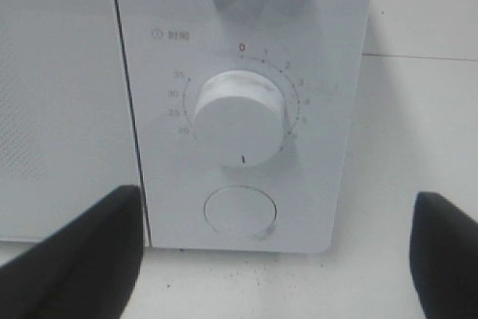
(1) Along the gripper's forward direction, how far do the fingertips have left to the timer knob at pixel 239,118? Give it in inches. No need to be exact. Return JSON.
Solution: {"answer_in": 3}
